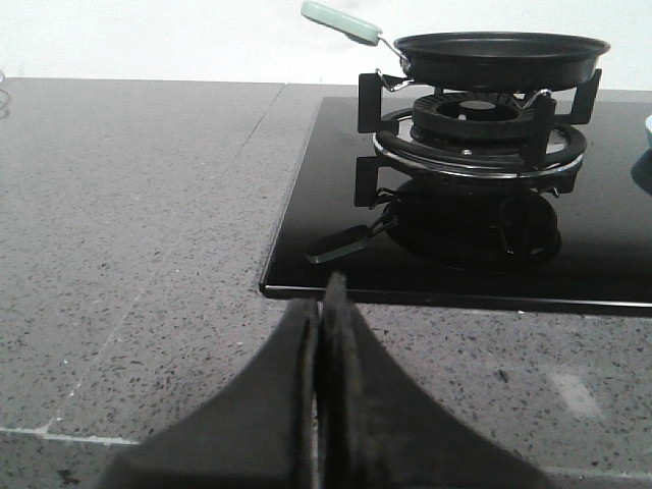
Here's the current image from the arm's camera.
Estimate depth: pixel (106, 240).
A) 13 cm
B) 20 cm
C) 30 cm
C

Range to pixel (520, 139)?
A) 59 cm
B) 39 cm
B

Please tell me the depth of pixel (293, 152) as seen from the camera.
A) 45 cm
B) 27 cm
A

